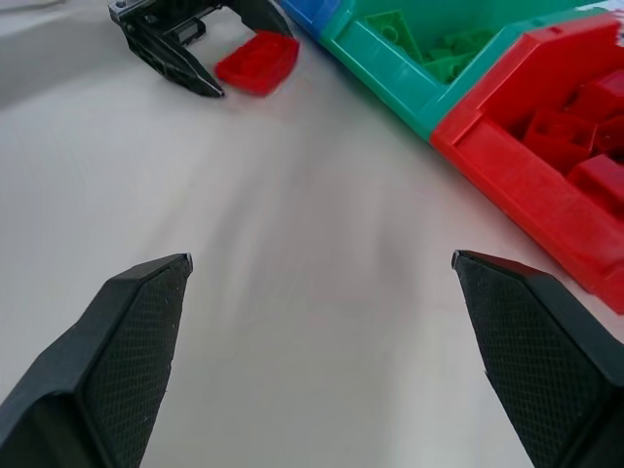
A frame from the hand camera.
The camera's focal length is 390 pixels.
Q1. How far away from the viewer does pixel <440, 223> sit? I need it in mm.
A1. 214 millimeters

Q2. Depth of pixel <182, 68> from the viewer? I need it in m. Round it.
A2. 0.24 meters

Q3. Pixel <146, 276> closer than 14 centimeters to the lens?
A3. yes

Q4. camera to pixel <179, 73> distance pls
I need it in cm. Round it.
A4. 25 centimeters

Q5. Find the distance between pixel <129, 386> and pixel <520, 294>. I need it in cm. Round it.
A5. 7 centimeters

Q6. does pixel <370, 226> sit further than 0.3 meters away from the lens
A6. no

